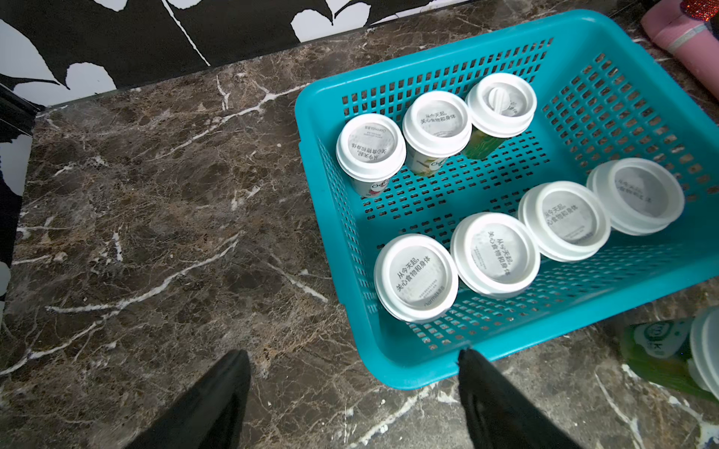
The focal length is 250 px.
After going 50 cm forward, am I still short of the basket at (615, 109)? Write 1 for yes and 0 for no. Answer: 0
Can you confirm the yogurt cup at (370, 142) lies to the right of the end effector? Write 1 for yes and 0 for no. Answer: 1
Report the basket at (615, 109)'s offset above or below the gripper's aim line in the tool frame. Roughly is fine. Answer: up 0.06 m
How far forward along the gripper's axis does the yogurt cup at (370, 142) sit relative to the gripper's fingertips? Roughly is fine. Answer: about 0.21 m
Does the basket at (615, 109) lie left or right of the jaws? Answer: right
